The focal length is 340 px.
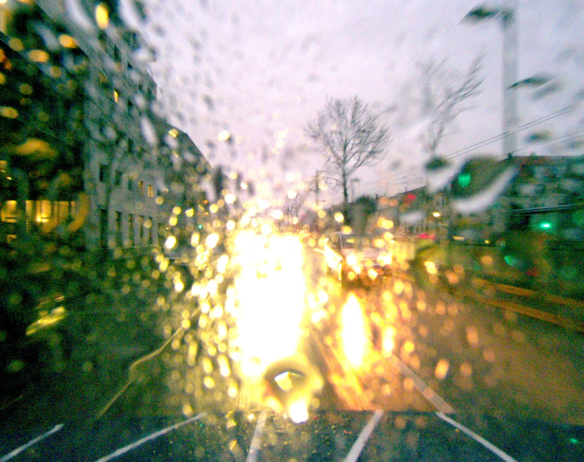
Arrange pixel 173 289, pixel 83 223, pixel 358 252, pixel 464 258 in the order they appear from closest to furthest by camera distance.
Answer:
pixel 464 258 < pixel 173 289 < pixel 358 252 < pixel 83 223

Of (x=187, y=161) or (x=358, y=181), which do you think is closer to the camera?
(x=358, y=181)

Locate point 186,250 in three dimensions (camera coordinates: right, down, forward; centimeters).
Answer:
(-363, 65, 1137)

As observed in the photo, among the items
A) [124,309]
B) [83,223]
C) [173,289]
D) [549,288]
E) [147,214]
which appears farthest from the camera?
[147,214]

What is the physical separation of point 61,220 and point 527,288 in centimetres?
2825

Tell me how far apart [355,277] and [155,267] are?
6688mm

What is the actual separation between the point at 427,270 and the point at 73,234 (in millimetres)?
24933

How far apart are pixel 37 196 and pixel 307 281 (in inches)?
935

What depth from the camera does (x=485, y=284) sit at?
8525 millimetres

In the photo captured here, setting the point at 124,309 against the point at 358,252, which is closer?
the point at 124,309

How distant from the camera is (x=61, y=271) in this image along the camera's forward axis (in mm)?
11591

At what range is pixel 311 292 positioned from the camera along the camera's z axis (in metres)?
9.73

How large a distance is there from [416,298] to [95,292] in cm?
826

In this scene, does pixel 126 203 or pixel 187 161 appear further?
pixel 126 203

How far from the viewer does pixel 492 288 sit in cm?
811

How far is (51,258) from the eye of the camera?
1677cm

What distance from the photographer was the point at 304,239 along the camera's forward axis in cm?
6394

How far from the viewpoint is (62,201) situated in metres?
25.2

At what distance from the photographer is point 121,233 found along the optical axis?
28.4 meters

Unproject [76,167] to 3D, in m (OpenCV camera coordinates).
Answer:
(-16.27, -4.77, 24.66)

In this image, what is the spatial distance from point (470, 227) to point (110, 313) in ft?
228

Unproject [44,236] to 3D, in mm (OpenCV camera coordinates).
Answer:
(-18770, 382, 24486)

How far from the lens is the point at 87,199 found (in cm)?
2320
